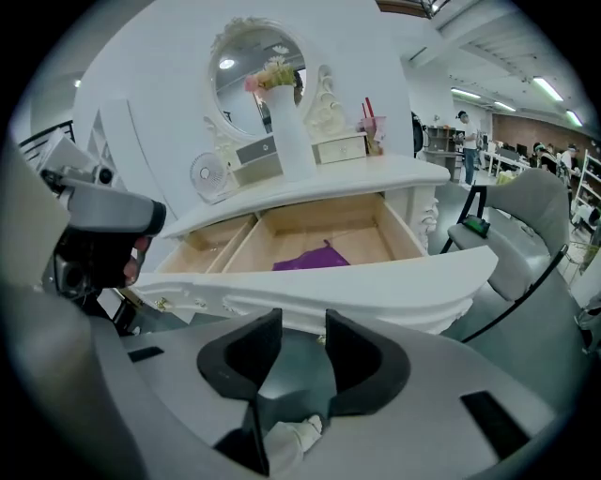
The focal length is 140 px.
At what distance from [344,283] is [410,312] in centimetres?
6.7

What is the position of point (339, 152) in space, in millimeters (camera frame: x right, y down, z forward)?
(135, -326, 467)

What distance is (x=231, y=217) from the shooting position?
369mm

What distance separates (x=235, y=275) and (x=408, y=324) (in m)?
0.208

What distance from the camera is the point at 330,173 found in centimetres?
34.4

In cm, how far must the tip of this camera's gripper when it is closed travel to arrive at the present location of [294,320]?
7.5

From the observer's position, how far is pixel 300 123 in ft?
0.936

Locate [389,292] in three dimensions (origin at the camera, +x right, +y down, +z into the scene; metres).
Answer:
(0.077, 0.047, 0.112)

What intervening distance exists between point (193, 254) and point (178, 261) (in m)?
0.071

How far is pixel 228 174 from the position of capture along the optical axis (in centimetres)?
43.6

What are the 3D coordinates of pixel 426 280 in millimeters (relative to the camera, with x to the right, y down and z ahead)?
(116, 38, 106)

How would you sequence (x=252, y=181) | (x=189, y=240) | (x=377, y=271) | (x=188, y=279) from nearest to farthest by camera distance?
(x=377, y=271), (x=188, y=279), (x=189, y=240), (x=252, y=181)

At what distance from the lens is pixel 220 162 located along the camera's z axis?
405mm

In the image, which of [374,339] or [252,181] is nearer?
[374,339]

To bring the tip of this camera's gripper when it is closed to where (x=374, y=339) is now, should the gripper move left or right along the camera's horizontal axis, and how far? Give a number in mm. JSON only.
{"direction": "right", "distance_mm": 43}

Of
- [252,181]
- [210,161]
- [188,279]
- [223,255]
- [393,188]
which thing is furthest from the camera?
[252,181]

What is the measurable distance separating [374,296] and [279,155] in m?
0.383

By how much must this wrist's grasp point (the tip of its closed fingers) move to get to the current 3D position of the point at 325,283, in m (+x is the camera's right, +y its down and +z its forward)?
(0.029, -0.010, 0.031)

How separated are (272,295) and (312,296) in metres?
0.045

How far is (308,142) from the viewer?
1.039 ft

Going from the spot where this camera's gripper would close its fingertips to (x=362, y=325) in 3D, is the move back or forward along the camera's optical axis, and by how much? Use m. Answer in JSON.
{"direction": "back", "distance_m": 0.033}

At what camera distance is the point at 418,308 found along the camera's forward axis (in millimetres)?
95

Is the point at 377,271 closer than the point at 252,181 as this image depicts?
Yes

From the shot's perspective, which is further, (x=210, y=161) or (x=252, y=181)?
(x=252, y=181)

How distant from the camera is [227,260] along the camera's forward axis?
0.286 meters

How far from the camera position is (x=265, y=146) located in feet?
1.482

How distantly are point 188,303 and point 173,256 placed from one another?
0.271 meters
